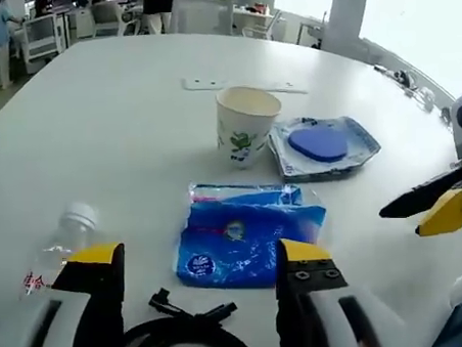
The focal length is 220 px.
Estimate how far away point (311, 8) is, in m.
2.67
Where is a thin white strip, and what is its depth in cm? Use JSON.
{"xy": [201, 84], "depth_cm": 43.6}
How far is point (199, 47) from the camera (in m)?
0.68
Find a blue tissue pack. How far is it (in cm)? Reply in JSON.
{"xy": [243, 233], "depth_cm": 17.6}
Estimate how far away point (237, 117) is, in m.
0.21
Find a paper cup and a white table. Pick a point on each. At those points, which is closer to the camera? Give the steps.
Paper cup: pixel (246, 123), depth ≈ 21.0 cm
White table: pixel (122, 111), depth ≈ 34.3 cm
Compare the depths: 21.0 < 34.3
Closer: paper cup
